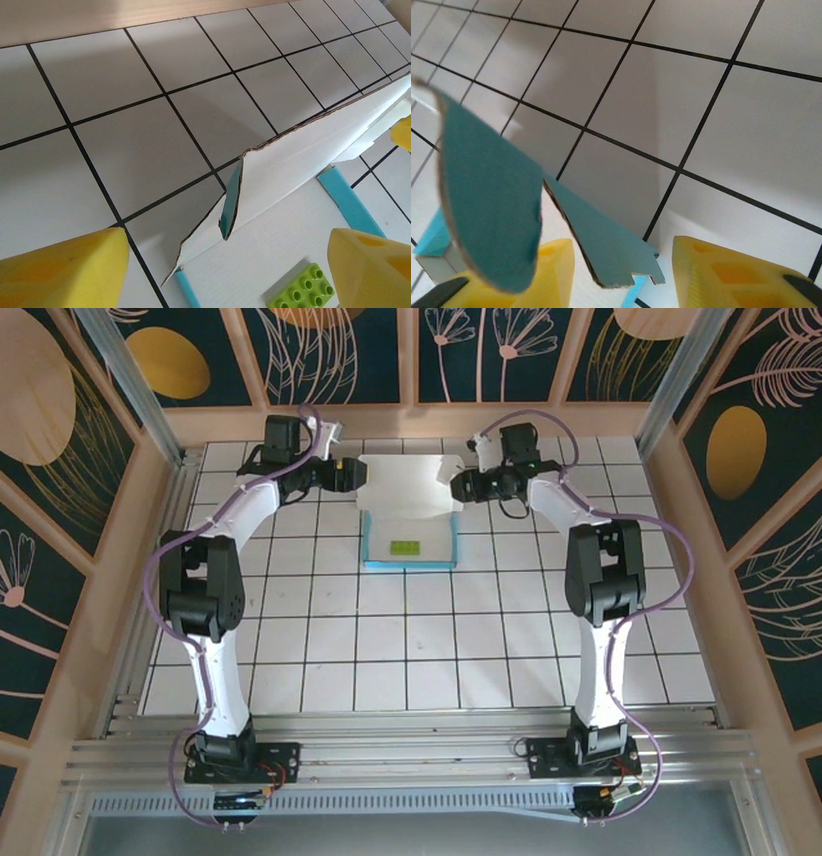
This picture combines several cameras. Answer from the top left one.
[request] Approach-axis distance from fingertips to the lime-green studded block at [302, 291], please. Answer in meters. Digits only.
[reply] 0.10
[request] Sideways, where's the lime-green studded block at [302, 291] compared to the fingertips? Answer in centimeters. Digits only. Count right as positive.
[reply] 7
